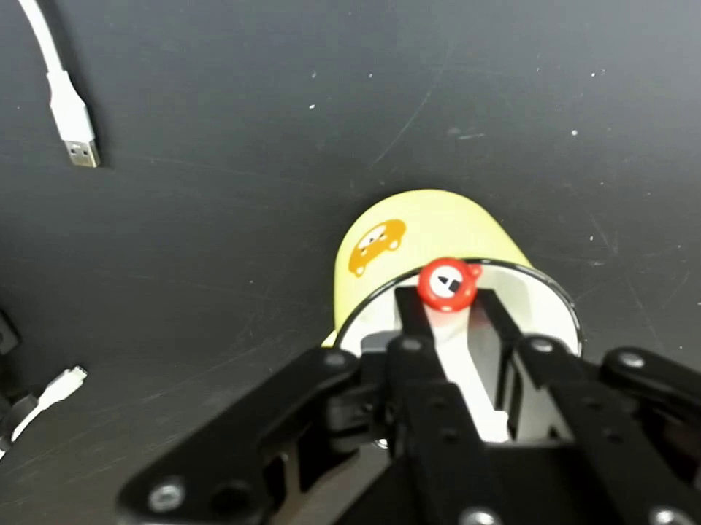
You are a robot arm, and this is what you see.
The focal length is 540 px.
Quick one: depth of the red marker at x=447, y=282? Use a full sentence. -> Along the camera's viewing axis, the red marker at x=447, y=282 is 16.4 cm out.
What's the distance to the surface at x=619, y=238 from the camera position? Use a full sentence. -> The camera sees the surface at x=619, y=238 at a depth of 27.8 cm.
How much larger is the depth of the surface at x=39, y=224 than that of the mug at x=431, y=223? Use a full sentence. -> Relative to the camera, the surface at x=39, y=224 is deeper than the mug at x=431, y=223 by 3.9 cm.
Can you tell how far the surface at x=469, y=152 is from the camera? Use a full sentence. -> In camera coordinates, the surface at x=469, y=152 has a depth of 24.9 cm.
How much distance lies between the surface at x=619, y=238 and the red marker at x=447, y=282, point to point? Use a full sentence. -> The real-world distance between the surface at x=619, y=238 and the red marker at x=447, y=282 is approximately 16.0 cm.
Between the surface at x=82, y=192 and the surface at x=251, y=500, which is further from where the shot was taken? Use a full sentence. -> Of the two, the surface at x=251, y=500 and the surface at x=82, y=192, the farther is the surface at x=82, y=192.
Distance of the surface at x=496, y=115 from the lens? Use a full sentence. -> From the lens, the surface at x=496, y=115 is about 24.1 cm away.
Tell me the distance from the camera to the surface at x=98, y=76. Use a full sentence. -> The depth of the surface at x=98, y=76 is 22.2 cm.
